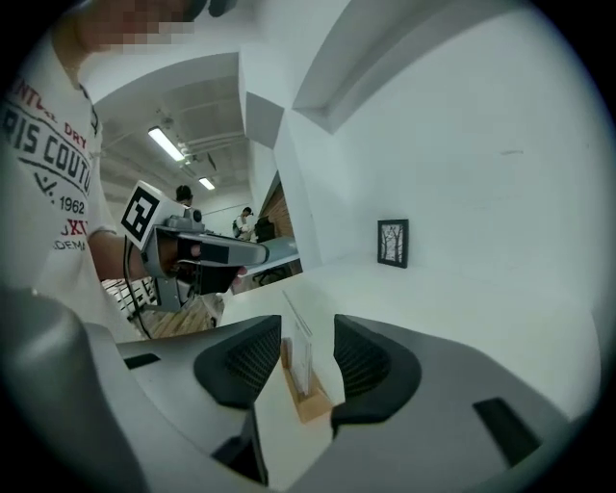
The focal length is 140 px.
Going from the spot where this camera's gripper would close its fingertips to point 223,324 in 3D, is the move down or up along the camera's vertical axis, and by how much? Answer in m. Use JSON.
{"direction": "down", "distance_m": 0.157}

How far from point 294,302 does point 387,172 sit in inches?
19.16

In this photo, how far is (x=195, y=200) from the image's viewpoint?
11.667ft

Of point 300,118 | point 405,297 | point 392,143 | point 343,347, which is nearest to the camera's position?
point 343,347

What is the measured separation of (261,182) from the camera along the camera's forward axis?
2081 millimetres

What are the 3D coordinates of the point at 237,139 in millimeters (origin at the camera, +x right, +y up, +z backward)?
(-1303, 2034, -2227)

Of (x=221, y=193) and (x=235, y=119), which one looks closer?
(x=235, y=119)

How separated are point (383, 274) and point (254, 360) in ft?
1.422

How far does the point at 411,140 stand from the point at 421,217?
21.2 centimetres

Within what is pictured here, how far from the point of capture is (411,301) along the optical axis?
0.881 ft

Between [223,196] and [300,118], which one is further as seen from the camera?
[223,196]

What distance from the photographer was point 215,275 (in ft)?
0.611

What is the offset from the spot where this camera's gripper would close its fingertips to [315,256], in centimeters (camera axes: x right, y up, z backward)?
(4.9, 0.7, -58.1)

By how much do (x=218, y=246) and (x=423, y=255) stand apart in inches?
19.51

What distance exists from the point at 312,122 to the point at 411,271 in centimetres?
70.2

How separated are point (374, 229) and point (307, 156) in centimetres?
40.2

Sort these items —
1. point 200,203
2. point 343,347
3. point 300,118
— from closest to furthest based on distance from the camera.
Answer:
point 343,347 → point 300,118 → point 200,203

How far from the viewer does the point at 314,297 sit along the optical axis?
15.67 inches

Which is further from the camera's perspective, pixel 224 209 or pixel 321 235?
pixel 224 209

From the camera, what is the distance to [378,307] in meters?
0.289

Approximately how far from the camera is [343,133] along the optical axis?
1.633 feet

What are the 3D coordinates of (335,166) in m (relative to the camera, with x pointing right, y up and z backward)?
(0.128, 0.355, -0.586)

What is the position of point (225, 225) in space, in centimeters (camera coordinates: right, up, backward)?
(-235.7, 61.7, -391.8)

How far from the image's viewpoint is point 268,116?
558 mm

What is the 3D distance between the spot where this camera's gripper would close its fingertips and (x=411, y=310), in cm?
27.2

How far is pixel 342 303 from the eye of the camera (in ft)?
1.108

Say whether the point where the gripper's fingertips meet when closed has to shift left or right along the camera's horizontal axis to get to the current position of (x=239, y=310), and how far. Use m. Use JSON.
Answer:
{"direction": "left", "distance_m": 0.197}
